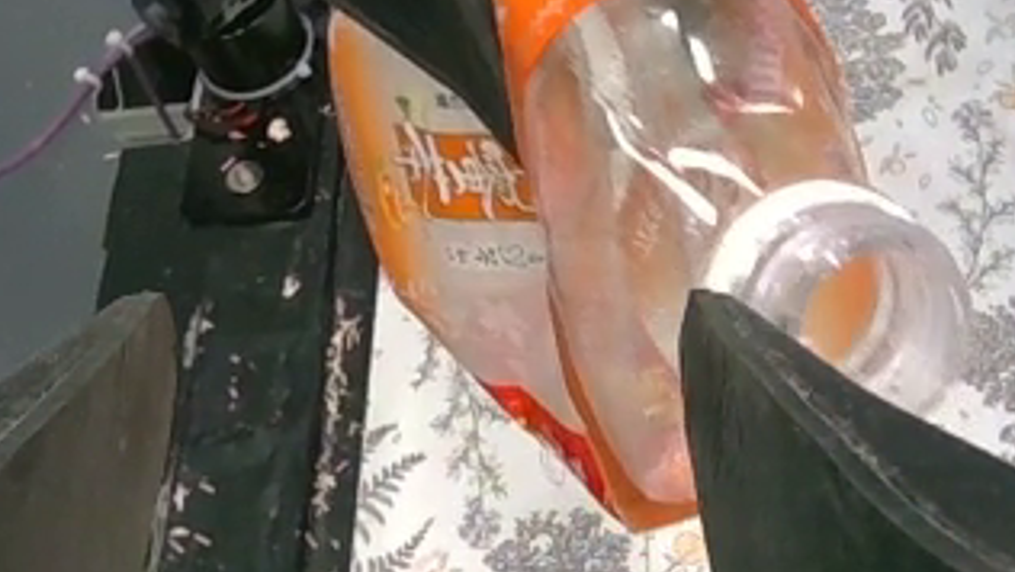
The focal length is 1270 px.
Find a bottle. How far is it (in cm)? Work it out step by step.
Position in the image: (679, 94)
Opposite edges: (542, 213), (842, 91)
Apparent span = √((842 - 542)² + (213 - 91)²) = 324 px
Physical span ≈ 4.6 cm
Distance from the camera = focal length · physical span / apparent span = 1270 · 4.6 / 324 = 18.0 cm
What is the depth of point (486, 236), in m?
0.260
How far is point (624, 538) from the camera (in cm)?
50.5
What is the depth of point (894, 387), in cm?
15.7
